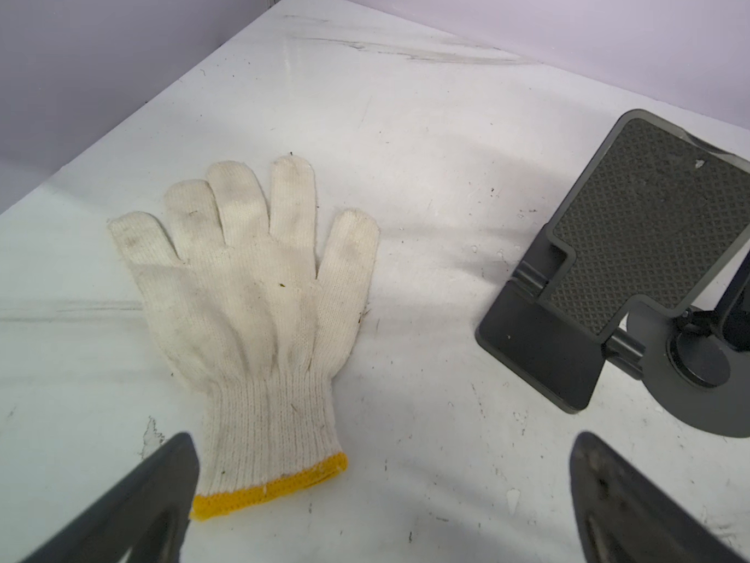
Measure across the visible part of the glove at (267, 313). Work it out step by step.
Physical size ≈ 21.1 cm
Opposite edges: (224, 162), (317, 483)
Size in pixels = sqrt((317 - 224)^2 + (483 - 162)^2) = 334 px
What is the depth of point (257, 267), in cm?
22.7
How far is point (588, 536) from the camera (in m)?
0.088
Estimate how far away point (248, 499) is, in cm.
16.1
